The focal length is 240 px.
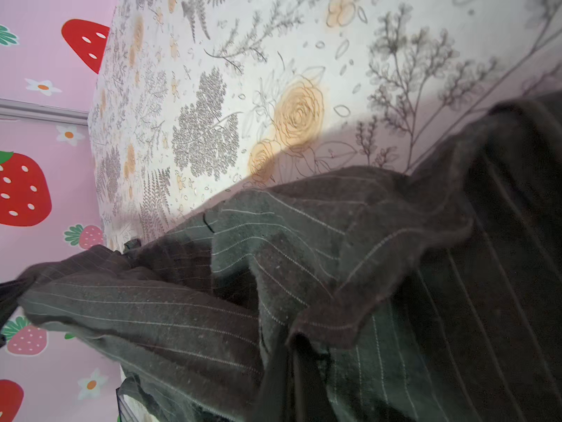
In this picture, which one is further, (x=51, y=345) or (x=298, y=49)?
(x=51, y=345)

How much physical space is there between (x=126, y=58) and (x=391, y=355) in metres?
0.488

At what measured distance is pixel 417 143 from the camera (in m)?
0.094

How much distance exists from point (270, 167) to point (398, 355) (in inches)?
4.66

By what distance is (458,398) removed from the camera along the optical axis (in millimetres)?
78

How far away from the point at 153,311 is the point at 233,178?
10.3 centimetres

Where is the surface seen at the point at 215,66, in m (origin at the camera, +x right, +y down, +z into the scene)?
(-0.054, -0.113, 0.199)

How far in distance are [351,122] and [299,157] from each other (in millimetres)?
37

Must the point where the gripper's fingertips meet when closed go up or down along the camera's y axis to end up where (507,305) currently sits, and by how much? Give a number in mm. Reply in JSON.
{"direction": "up", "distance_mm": 21}

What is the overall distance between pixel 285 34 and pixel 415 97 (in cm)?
9.0

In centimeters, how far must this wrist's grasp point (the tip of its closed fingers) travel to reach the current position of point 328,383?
3.3

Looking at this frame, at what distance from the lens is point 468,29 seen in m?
0.079

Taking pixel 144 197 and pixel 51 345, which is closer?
pixel 144 197

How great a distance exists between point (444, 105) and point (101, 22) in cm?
64.2

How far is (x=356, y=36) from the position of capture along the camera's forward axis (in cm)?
10.9

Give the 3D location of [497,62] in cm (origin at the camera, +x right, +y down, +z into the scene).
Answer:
(7.3, -4.6, 7.4)

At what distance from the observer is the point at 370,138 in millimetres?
108

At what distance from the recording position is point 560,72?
65mm

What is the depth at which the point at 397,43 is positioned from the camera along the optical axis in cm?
9.6

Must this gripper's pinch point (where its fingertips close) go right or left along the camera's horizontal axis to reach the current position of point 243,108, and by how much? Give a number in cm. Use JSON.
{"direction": "left", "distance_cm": 3.2}

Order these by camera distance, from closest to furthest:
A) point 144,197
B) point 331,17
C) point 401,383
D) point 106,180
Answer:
1. point 401,383
2. point 331,17
3. point 144,197
4. point 106,180

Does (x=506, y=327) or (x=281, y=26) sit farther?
(x=281, y=26)

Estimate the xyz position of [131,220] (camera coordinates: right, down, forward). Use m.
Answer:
(-0.263, 0.015, 0.434)

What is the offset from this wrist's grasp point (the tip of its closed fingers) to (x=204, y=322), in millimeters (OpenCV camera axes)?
(-49, 14, 51)

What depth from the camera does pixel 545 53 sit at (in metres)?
0.066

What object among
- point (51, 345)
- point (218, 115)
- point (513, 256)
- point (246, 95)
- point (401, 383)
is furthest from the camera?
point (51, 345)

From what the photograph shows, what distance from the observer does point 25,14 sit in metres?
0.439
